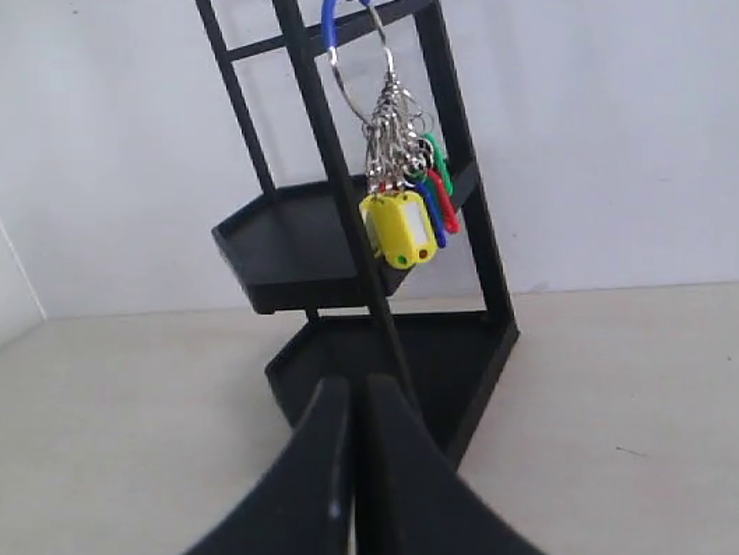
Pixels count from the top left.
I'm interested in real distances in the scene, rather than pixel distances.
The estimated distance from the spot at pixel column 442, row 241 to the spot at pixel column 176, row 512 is three hundred nineteen millimetres.
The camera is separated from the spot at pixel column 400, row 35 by six hundred sixty millimetres.
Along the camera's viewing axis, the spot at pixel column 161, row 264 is nine hundred seventy-nine millimetres out.
